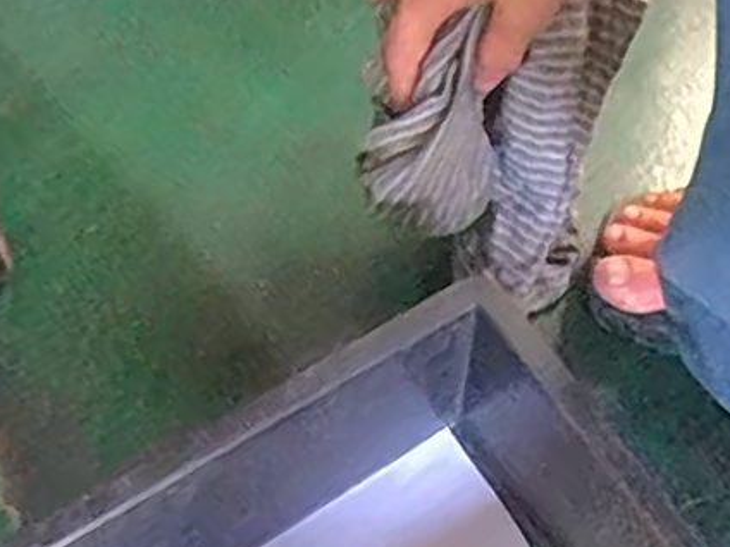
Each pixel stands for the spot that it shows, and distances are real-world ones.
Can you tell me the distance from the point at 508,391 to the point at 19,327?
0.852 ft

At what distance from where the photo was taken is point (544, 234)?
1.648ft

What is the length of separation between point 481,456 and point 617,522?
7.4cm

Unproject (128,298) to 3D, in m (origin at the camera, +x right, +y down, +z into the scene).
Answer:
(-0.132, 0.014, 0.580)

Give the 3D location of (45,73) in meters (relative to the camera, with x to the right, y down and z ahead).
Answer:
(-0.202, -0.128, 0.661)

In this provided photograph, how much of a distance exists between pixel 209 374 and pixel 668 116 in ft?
1.189

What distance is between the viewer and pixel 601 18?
436 millimetres

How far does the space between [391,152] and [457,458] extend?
151mm

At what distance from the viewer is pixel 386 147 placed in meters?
0.461

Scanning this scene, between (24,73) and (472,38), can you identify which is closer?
(472,38)

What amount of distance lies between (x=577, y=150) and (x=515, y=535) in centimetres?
18.5

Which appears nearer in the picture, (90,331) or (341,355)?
(341,355)

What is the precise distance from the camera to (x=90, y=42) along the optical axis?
67.8 centimetres

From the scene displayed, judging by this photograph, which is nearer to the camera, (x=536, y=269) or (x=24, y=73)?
(x=536, y=269)

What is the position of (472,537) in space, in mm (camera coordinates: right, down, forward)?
(51, 124, 475)

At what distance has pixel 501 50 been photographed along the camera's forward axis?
42.0 centimetres

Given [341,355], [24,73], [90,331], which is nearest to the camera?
[341,355]

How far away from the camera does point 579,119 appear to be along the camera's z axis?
1.531 feet

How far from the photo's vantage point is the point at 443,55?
1.390 ft

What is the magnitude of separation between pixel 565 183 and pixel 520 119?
4.5 cm

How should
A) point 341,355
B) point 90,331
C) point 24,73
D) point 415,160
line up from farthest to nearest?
point 24,73
point 90,331
point 415,160
point 341,355

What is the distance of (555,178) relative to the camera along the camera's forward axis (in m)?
0.480

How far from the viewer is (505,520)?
477 millimetres
